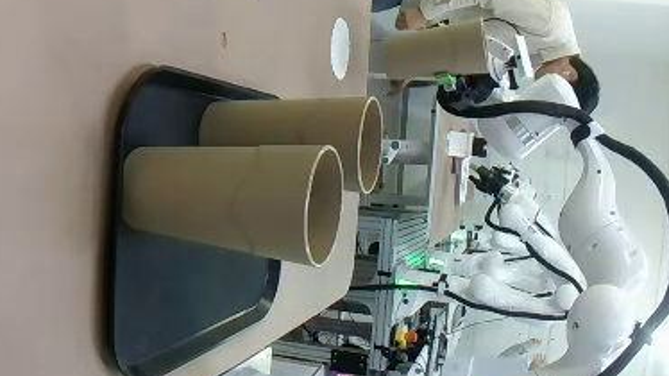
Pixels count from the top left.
Can u tell how long the cup @ <269, 201> is -> 6.6 inches
Determine the physical width of the cup @ <269, 201>. -> 2.8 inches
